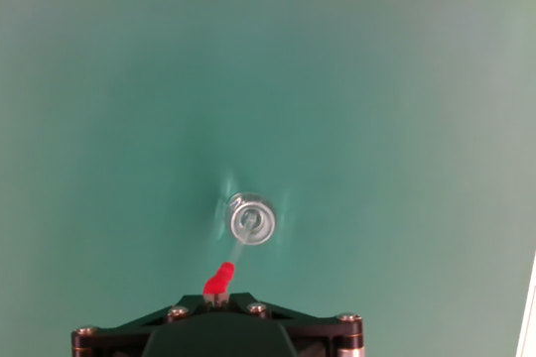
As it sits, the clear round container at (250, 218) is 7.5 cm tall.
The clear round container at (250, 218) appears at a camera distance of 38.1 cm.
